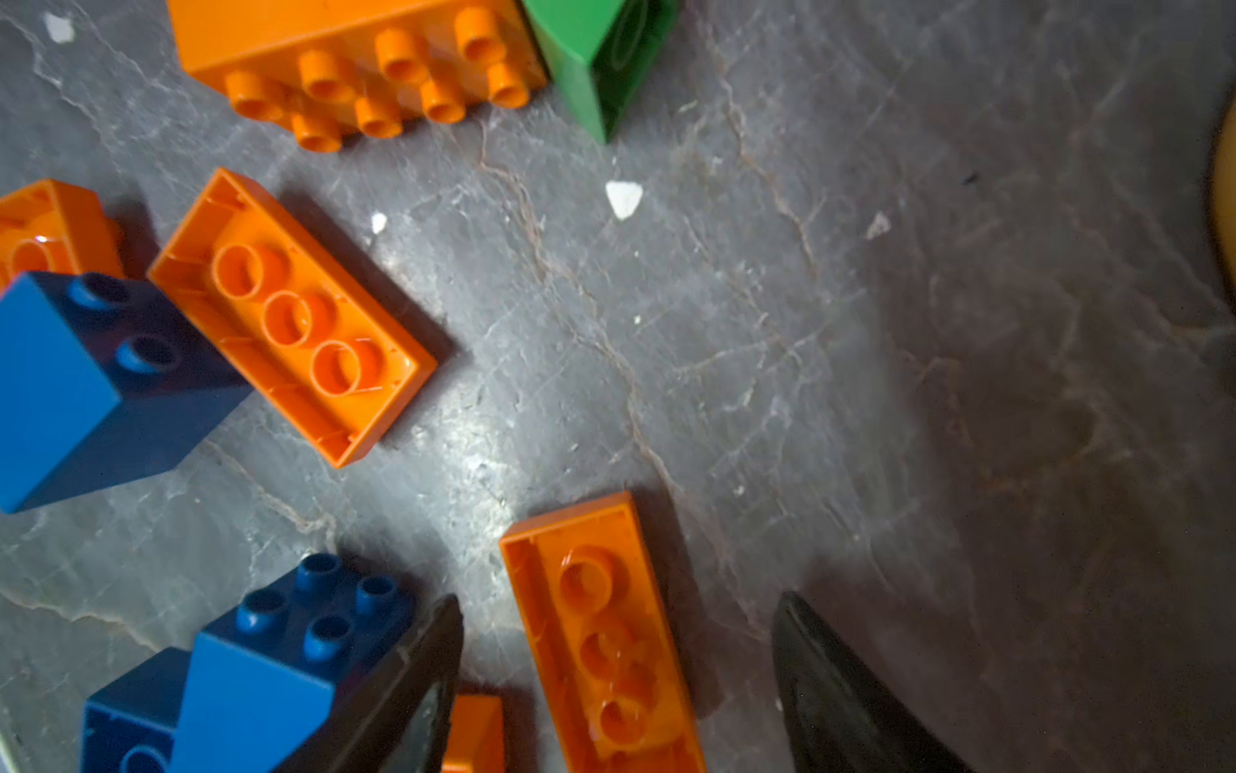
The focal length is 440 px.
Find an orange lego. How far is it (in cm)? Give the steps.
Location: (255, 283)
Edge pixels: (236, 368), (339, 265)
Size in pixels = sqrt((339 - 236)^2 + (368 - 265)^2) = 146 px
True size: about 3.4 cm
Depth = focal length * true size / size in pixels = 440 * 3.4 / 146 = 10.2 cm
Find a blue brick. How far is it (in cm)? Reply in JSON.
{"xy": [118, 388], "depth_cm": 8.8}
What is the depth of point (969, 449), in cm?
10.2
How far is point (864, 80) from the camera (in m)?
0.099
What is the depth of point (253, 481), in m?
0.121
